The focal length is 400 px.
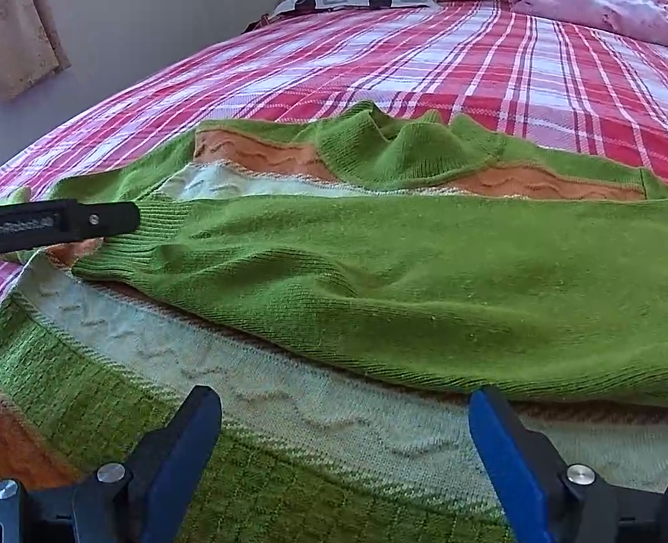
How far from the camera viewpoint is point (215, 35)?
186.9 centimetres

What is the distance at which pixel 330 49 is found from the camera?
2.060ft

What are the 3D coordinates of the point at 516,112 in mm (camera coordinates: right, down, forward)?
(156, -138, 300)

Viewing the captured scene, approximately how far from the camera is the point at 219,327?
167 millimetres

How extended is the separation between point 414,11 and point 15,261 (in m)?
1.13

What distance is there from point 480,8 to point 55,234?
1280 millimetres

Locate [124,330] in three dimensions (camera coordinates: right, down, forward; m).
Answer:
(-0.103, 0.028, 0.176)

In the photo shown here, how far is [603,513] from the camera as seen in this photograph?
52 millimetres

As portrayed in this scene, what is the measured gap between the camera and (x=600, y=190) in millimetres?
203

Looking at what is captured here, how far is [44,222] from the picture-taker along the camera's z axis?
135mm

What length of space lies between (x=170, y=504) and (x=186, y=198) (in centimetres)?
23.6

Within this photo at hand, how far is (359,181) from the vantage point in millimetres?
247

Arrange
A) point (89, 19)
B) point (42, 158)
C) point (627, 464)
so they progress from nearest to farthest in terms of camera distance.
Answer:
1. point (627, 464)
2. point (42, 158)
3. point (89, 19)

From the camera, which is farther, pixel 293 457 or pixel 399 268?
pixel 399 268

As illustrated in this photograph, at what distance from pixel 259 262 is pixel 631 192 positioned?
223mm

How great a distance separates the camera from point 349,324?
144 mm

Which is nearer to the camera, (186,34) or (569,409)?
(569,409)

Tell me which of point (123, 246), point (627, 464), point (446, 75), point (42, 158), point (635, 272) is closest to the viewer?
point (627, 464)

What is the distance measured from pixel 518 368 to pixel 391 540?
6.9 cm

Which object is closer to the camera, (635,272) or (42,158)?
(635,272)

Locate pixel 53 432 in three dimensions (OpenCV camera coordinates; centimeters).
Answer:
(-12.3, 6.9, 13.4)

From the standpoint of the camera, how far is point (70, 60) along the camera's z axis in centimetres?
118.9

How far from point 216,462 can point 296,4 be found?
4.948ft
